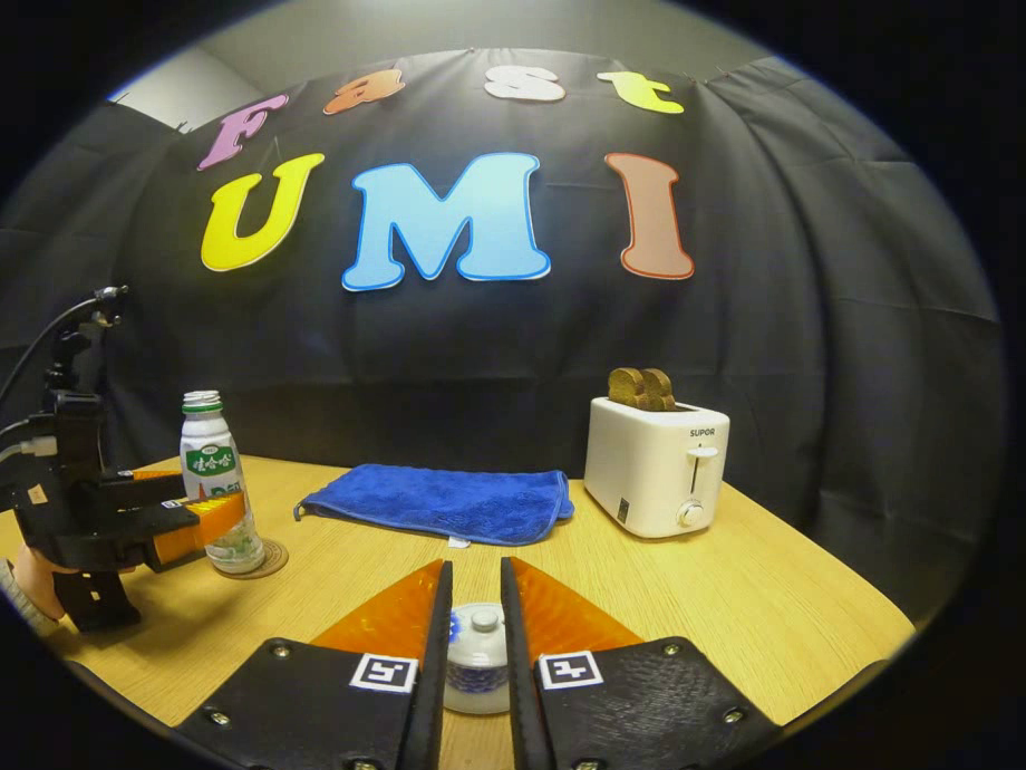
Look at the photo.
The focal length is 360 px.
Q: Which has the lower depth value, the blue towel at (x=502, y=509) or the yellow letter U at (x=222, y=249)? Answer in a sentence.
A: The blue towel is closer.
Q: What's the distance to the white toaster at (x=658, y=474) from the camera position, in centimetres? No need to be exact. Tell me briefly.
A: Estimated at 35 cm.
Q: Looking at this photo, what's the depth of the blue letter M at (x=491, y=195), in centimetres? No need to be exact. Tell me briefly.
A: 54 cm.
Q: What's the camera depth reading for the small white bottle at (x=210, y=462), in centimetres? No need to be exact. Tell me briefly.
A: Depth: 26 cm.
